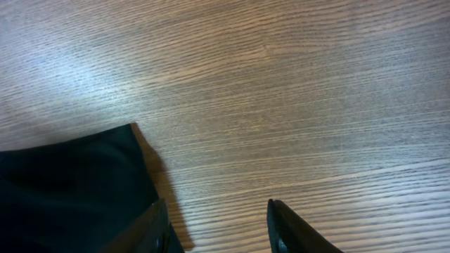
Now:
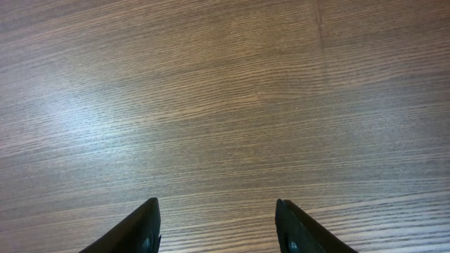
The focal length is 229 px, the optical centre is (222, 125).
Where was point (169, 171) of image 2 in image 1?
[167, 143]
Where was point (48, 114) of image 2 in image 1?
[15, 85]
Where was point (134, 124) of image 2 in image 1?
[120, 91]
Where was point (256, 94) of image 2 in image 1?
[264, 48]
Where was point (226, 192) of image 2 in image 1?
[231, 163]
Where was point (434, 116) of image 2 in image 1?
out of view
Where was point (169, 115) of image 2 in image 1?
[160, 79]
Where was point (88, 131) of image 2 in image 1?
[67, 103]
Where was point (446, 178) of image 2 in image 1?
out of view
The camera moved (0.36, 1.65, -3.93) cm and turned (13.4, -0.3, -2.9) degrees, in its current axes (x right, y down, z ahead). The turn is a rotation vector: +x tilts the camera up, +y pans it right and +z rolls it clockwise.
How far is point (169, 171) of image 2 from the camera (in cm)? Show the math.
In image 1: (167, 143)
Lens distortion: small
Corrected for the turn = (167, 143) rotated by (-13.4, 0.3, 2.9) degrees = (163, 196)
Shift in y = 196 - 171 = 25 px
Pixels from centre = 196 - 125 = 71 px
Depth = (focal length * move down - pixels from centre * move ahead) / shift = (229 * 1.65 - 71 * (-3.93)) / 25 = (377.85 - (-279.03)) / 25 = 656.88 / 25 = 26.3 cm
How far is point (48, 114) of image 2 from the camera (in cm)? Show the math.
In image 1: (15, 85)
Lens distortion: small
Corrected for the turn = (15, 85) rotated by (-13.4, 0.3, 2.9) degrees = (22, 129)
Shift in x = 22 - 48 = -26 px
Pixels from centre = 22 - 222 = -200 px
Depth = (focal length * move right - pixels from centre * move ahead) / shift = (229 * 0.36 - (-200) * (-3.93)) / (-26) = (82.44 - 786) / (-26) = -703.56 / (-26) = 27.1 cm
